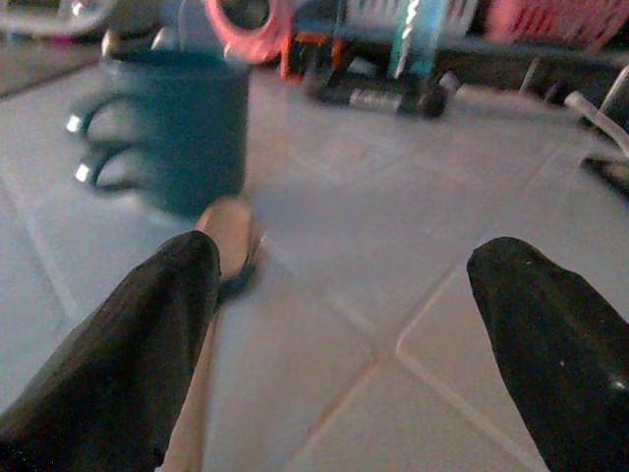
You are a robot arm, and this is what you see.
- distance from camera to the point at (x=314, y=40): 0.574 meters
- viewer distance to the point at (x=98, y=353): 0.058 meters
- 3D distance between the point at (x=98, y=353) and the point at (x=183, y=126): 0.163 meters
- depth to the point at (x=569, y=30): 0.624 meters
- closest between the point at (x=236, y=402) and the point at (x=133, y=394): the point at (x=133, y=394)
- camera-nearest of the point at (x=590, y=420) and the point at (x=183, y=126): the point at (x=590, y=420)
